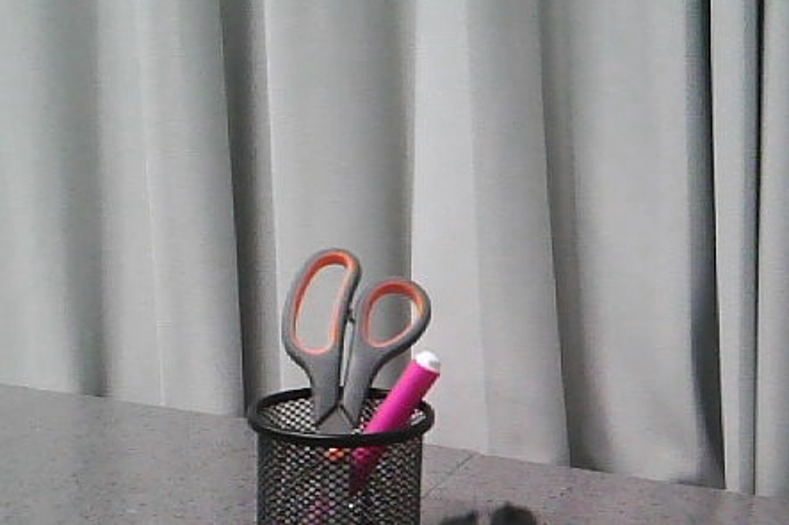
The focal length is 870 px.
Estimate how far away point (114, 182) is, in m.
0.796
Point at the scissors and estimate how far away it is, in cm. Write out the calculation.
Pixel: (335, 394)
Endpoints: (287, 302), (381, 366)
Apparent size = √((381 - 287)² + (366 - 302)²) = 114 px
Real size ≈ 6.2 cm
Distance = focal length · real size / apparent size = 870 · 6.2 / 114 = 47.3 cm
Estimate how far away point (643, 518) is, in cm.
55.7
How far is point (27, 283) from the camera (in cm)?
79.3
